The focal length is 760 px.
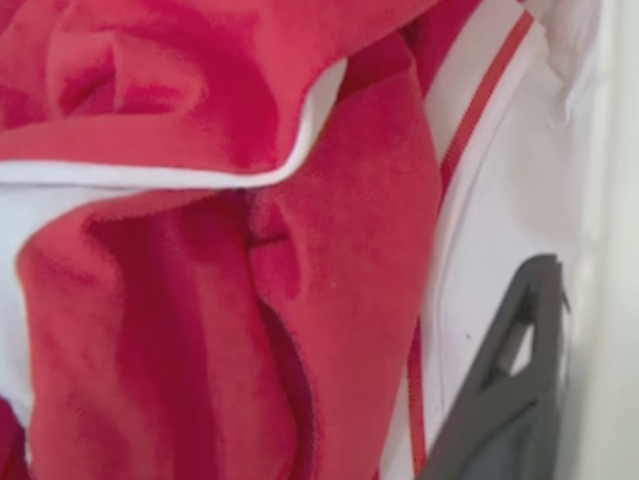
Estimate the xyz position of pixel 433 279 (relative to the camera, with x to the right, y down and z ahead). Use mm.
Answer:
(22, 8, 154)

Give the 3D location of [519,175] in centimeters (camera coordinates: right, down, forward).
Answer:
(4.0, -1.2, 15.4)

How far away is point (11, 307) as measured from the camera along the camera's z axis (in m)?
0.15

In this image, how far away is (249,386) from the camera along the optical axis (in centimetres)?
15.9

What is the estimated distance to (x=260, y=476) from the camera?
6.51 inches

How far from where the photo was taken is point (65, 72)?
0.506 ft

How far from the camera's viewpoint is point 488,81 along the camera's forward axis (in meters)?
0.15

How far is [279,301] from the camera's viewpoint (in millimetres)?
153

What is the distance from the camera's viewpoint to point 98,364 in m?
0.15

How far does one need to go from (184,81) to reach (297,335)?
50 mm

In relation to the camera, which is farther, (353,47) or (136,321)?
(136,321)

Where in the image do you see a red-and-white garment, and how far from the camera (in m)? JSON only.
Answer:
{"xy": [212, 98], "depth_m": 0.133}

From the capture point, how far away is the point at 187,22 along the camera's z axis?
0.442 ft

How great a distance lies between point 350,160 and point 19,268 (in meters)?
0.06

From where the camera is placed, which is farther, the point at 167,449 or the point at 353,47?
the point at 167,449

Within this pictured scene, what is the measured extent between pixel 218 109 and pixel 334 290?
39mm

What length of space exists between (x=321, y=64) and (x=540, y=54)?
5.6 centimetres
